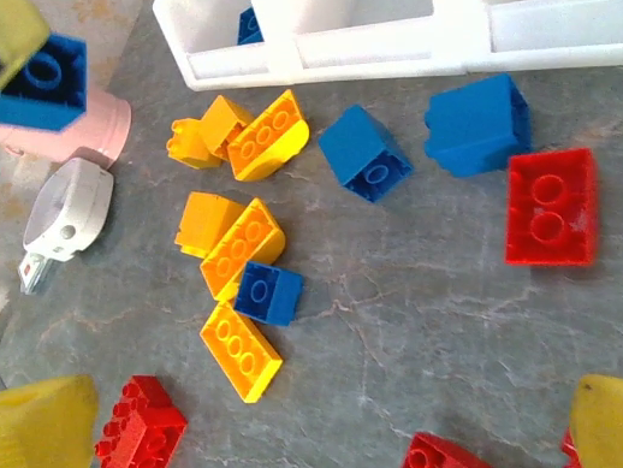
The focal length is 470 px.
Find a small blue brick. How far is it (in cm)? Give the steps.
Pixel: (365, 155)
Edge pixels: (335, 122), (391, 189)
Size in pixels = √((391 - 335)² + (189 - 122)²) = 87 px
True size ≈ 4.9 cm
Depth = focal length × true size / size in pixels = 470 × 4.9 / 87 = 26.5 cm
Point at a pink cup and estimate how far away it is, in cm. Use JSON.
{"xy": [96, 135], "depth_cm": 47.2}
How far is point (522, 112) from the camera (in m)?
0.23
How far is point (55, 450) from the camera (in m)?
0.08
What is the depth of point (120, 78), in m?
0.55
